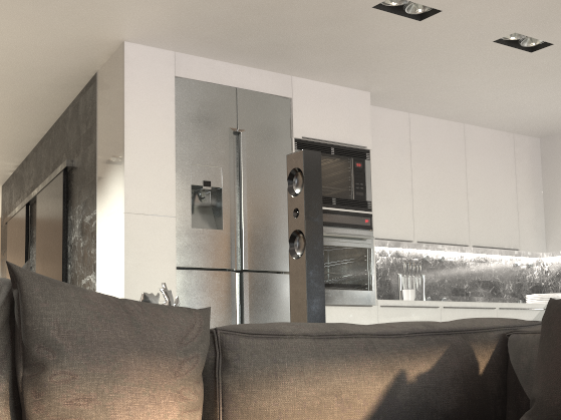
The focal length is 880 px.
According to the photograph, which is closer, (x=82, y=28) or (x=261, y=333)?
(x=261, y=333)

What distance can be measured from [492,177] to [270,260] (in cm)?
258

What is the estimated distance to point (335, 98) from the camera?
6.20 meters

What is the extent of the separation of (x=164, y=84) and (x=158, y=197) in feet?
2.31

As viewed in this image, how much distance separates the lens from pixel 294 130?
595 centimetres

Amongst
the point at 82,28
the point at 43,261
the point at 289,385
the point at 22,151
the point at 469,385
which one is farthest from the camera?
the point at 22,151

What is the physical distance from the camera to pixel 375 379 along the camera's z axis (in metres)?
2.12

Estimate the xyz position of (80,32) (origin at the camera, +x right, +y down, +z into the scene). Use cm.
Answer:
(-114, -102, 519)

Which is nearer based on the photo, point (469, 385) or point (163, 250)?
point (469, 385)

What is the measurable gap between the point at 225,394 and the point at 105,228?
3.62 metres

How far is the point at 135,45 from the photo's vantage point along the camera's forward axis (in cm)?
537

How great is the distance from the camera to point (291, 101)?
5.99 metres

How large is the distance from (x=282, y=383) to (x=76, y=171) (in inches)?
179

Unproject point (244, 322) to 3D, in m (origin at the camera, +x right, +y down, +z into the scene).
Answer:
(-0.22, 0.70, 5.50)

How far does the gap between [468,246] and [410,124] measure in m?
1.09

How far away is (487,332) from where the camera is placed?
237 cm

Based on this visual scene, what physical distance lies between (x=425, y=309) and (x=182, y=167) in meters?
2.14

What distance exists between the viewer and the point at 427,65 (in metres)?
5.83

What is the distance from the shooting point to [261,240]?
5663 millimetres

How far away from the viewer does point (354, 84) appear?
622 centimetres

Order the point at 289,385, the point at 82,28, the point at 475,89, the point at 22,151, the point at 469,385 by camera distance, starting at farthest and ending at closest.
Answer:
the point at 22,151
the point at 475,89
the point at 82,28
the point at 469,385
the point at 289,385

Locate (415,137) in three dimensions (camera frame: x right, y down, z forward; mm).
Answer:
(1069, -567, 6942)

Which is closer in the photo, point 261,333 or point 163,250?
point 261,333
